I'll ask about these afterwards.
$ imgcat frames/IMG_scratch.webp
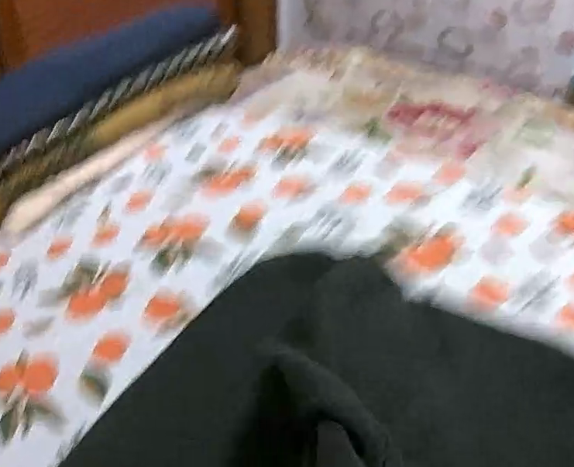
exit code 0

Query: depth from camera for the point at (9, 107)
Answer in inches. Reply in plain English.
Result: Depth: 15.1 in.
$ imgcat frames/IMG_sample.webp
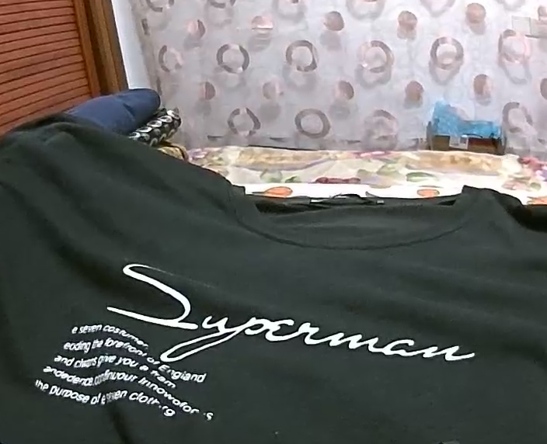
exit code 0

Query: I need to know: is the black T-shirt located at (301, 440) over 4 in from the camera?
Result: Yes.
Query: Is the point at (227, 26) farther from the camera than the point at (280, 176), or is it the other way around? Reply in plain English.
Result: The point at (227, 26), it's more distant.
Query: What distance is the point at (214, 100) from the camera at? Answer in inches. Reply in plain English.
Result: That's 92.7 in.
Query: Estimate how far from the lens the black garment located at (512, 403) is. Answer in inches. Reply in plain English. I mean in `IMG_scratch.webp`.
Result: I'd estimate 7.5 in.
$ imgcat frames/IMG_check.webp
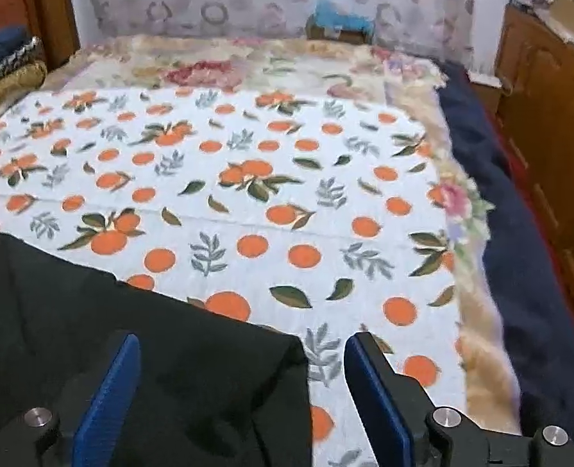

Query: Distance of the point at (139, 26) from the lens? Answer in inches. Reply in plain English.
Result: I'd estimate 82.5 in.
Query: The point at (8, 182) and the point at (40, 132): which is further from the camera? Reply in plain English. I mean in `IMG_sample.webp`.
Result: It's the point at (40, 132).
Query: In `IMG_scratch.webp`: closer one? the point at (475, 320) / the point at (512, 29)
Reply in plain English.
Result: That's the point at (475, 320).
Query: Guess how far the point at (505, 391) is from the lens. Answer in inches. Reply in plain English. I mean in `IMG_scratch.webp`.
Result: I'd estimate 7.8 in.
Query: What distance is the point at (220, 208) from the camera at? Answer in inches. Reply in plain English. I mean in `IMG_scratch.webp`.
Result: Roughly 14.3 in.
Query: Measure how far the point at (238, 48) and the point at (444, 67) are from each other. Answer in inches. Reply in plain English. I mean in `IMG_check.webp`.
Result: My estimate is 30.5 in.
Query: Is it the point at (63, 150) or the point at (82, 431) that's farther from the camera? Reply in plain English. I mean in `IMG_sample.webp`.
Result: It would be the point at (63, 150).
